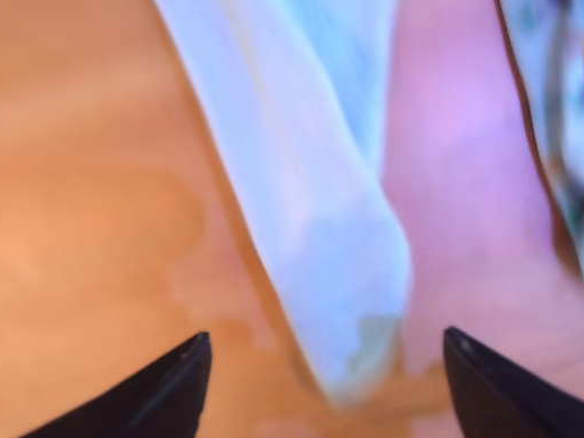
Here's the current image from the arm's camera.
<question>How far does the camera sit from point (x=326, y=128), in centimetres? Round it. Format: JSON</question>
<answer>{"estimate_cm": 17}</answer>
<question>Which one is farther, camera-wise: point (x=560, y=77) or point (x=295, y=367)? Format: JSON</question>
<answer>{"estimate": "point (x=295, y=367)"}</answer>
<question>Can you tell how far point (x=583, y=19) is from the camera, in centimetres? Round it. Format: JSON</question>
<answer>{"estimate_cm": 15}</answer>
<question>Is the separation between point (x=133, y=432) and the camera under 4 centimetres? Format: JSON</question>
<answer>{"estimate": false}</answer>
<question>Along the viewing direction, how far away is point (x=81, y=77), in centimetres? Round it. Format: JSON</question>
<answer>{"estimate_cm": 17}</answer>
